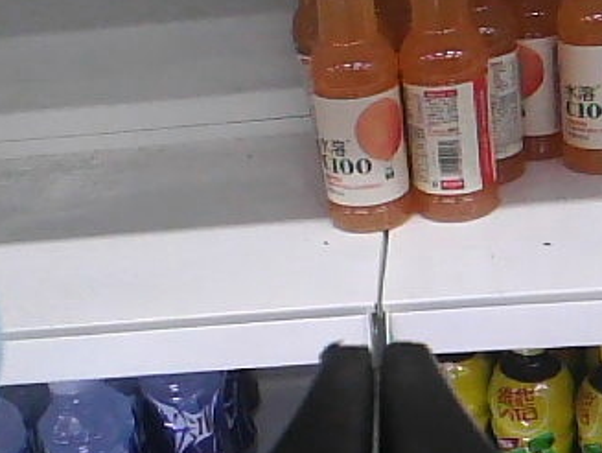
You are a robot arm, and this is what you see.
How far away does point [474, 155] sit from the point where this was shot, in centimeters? 64.0 cm
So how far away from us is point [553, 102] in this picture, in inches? 28.3 in
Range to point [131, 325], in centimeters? 60.2 cm
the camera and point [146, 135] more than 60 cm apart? yes
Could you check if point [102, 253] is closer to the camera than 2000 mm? yes
